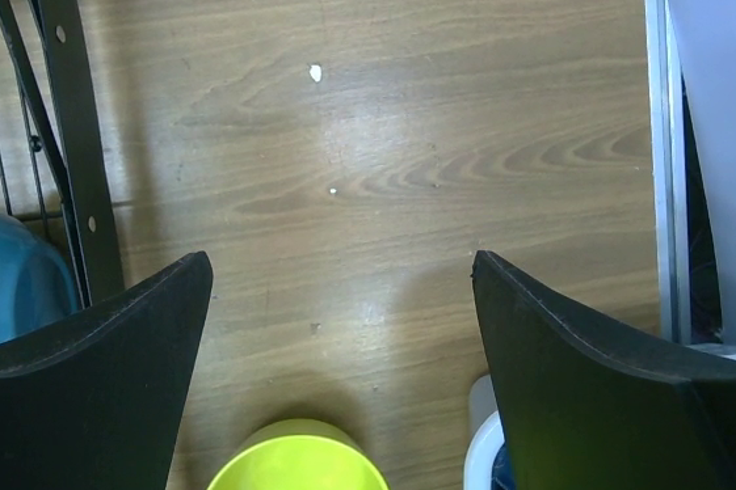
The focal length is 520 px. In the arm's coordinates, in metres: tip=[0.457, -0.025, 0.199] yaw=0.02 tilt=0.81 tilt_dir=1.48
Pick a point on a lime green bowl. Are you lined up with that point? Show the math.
Lime green bowl: at (297, 463)
Spot straight below the gripper: (319, 208)
Error right in the image ≈ -0.017 m
Error up in the image ≈ -0.168 m
Image right, in the arm's axes = (cos(yaw), sin(yaw)) = (cos(0.02), sin(0.02)) = (1.000, 0.020)
Image up, in the arm's axes = (-sin(yaw), cos(yaw)) = (-0.020, 1.000)
Move = error right * image right + error up * image up = -0.017 * (1.000, 0.020) + (-0.168) * (-0.020, 1.000) = (-0.014, -0.168) m
New position = tip + move = (0.457, -0.025) + (-0.014, -0.168) = (0.443, -0.193) m
Length of the move = sqrt((-0.014)^2 + (-0.168)^2) = 0.169 m
Lined up (within 0.02 m)? 0.169 >= 0.02, so no
